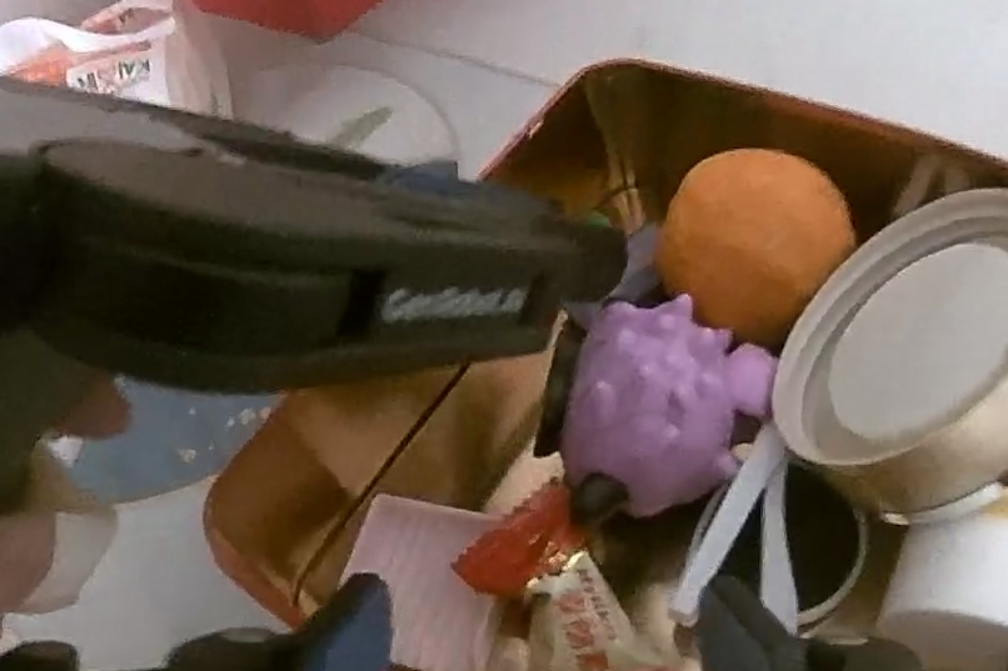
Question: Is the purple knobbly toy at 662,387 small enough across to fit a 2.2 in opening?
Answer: yes

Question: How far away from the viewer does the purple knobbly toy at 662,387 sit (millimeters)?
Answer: 208 mm

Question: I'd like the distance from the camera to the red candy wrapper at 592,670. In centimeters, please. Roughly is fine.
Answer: 21 cm

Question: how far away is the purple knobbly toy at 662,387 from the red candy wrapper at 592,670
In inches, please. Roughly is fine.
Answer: 3 in

